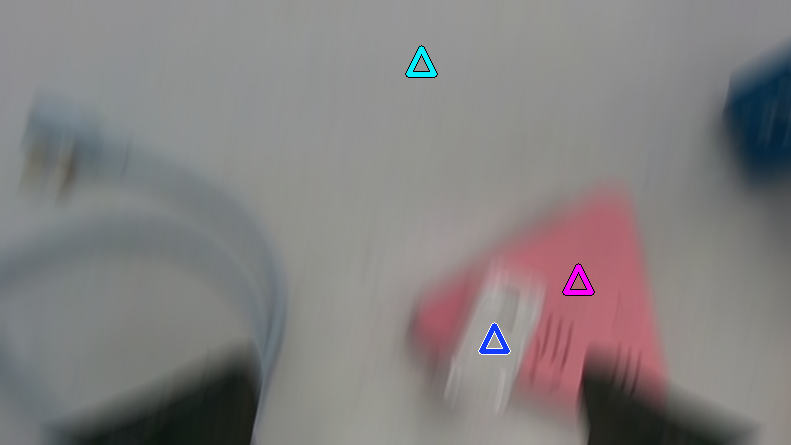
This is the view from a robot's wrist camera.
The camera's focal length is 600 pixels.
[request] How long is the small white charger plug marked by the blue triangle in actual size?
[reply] Roughly 2.1 inches.
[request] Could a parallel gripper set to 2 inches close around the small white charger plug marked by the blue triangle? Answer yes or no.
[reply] yes
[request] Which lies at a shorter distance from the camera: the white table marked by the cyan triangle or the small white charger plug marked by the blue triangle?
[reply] The small white charger plug is nearer.
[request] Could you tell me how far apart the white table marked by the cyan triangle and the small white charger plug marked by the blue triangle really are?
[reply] My estimate is 8.2 inches.
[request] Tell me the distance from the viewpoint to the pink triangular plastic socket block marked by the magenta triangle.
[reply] Its depth is about 12.7 inches.
